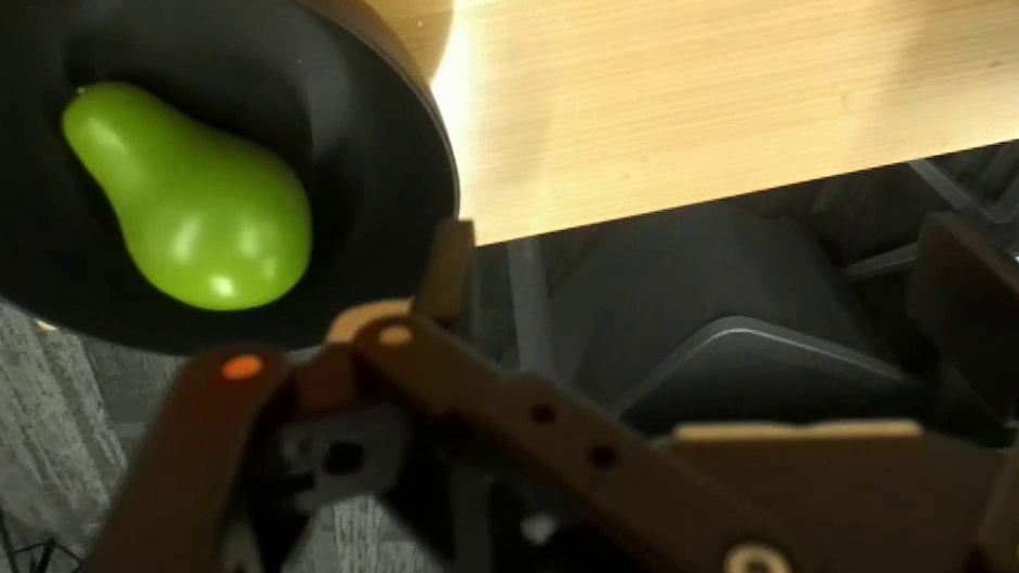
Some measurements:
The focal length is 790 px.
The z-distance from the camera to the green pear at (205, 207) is 249 millimeters.
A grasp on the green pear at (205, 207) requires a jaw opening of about 53 millimeters.
